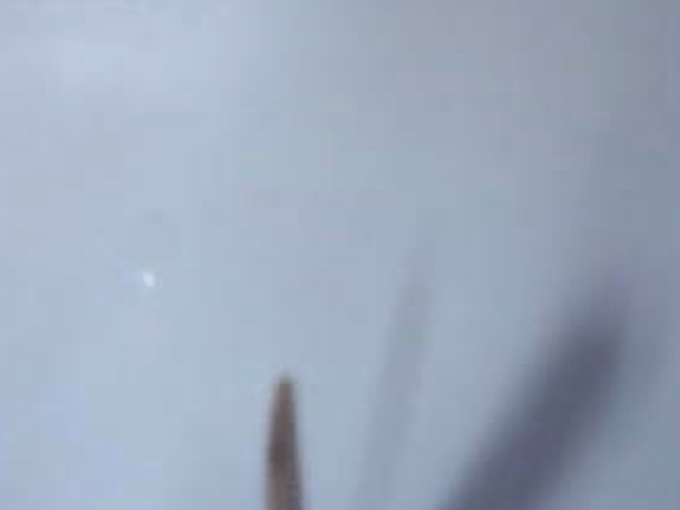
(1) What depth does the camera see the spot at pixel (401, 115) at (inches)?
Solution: Approx. 3.6 inches
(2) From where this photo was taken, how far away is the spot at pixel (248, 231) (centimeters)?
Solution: Approx. 10.1 centimeters
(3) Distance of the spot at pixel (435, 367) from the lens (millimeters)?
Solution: Approx. 82 millimeters
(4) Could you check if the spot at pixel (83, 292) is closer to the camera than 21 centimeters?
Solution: Yes
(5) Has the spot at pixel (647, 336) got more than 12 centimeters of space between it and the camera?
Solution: No
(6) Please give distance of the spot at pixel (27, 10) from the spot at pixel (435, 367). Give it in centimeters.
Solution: Approx. 7.8 centimeters
